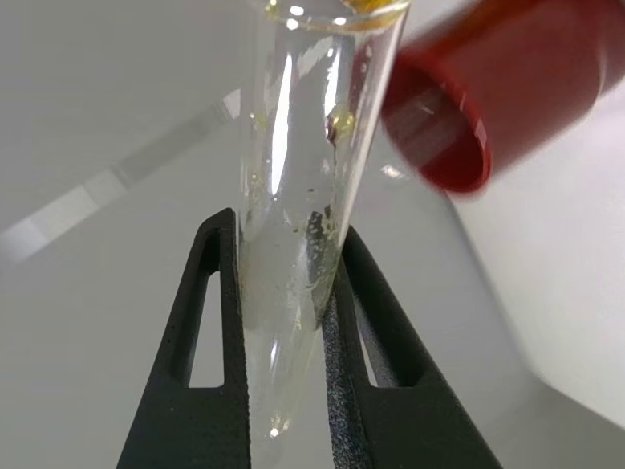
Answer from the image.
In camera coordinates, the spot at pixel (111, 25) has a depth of 36.9 cm.
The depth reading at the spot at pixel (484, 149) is 23.5 cm.
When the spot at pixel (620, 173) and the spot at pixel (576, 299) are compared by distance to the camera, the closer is the spot at pixel (620, 173).
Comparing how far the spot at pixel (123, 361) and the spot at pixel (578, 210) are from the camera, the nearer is the spot at pixel (578, 210).
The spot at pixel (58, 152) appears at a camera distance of 37.2 cm.
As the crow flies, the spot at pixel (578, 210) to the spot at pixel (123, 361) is 35.4 cm.
